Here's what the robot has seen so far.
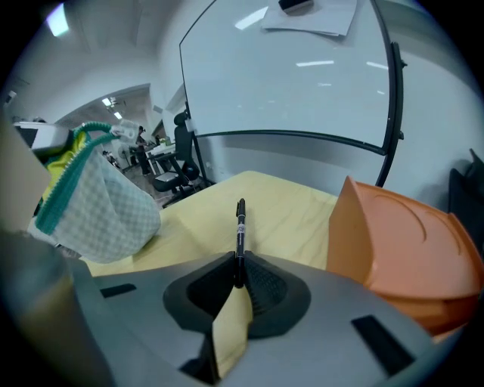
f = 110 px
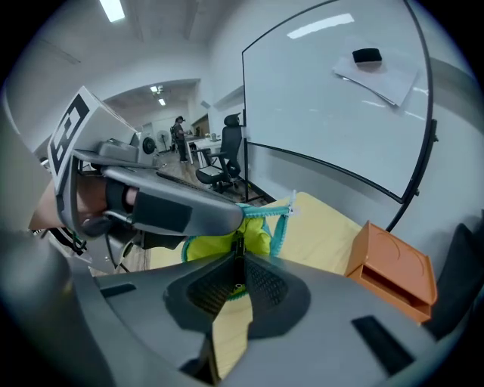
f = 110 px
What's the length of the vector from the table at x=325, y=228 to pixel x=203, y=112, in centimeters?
382.7
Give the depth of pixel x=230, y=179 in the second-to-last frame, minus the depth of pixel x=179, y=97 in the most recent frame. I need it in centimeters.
-307.2
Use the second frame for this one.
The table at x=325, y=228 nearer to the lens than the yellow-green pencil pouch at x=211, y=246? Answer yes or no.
no
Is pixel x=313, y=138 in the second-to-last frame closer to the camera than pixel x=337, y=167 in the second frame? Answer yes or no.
yes
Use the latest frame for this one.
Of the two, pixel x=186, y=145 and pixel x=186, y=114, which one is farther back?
pixel x=186, y=114
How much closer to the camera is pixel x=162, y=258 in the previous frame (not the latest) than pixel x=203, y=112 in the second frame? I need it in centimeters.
267.7
